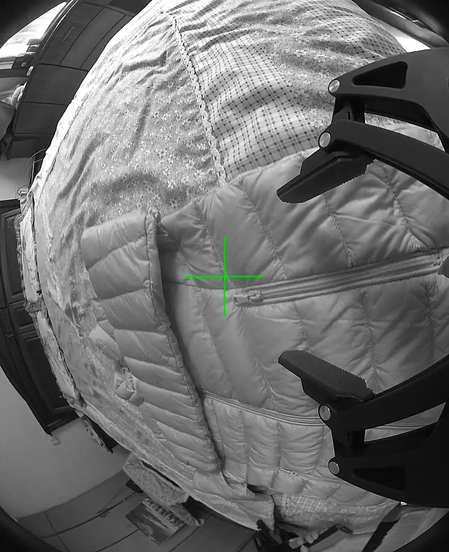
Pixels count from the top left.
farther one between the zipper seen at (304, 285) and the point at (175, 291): The point at (175, 291)
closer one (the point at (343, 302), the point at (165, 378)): The point at (343, 302)
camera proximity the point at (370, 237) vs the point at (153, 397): The point at (370, 237)
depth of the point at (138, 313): 21.4 centimeters
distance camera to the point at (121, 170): 24.5 centimeters
